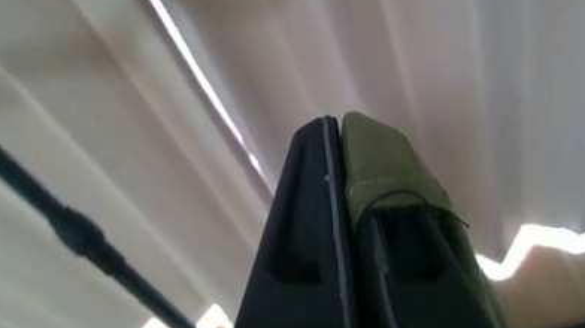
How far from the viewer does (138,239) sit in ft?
3.117

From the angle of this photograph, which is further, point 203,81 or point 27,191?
point 203,81

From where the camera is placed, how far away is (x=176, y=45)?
62.4 centimetres

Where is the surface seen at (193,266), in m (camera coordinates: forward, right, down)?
(1.033, -0.211, 0.217)

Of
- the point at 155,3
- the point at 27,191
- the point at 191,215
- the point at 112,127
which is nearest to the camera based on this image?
the point at 27,191

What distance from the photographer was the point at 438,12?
0.632 metres

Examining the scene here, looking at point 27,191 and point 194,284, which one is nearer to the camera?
point 27,191

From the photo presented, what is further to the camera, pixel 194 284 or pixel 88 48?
pixel 194 284

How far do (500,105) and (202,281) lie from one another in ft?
2.327

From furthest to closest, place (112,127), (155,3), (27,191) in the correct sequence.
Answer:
(112,127)
(155,3)
(27,191)

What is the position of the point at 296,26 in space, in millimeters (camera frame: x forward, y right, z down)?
(634, 5, -182)

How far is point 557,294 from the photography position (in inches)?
40.51

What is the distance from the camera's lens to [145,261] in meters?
1.024

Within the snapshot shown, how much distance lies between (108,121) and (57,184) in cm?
18.8

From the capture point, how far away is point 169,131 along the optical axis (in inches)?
30.55

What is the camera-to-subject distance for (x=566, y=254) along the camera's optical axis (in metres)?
1.065

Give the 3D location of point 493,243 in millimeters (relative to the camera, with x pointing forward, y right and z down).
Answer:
(1038, 434, 173)

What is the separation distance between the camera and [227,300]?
112.2 centimetres

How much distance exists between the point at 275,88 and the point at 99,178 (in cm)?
32.7

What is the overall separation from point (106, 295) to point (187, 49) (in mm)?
734

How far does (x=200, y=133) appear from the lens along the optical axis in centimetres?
75.6

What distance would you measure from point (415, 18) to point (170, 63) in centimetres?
33.2

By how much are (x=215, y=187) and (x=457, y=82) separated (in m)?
0.454
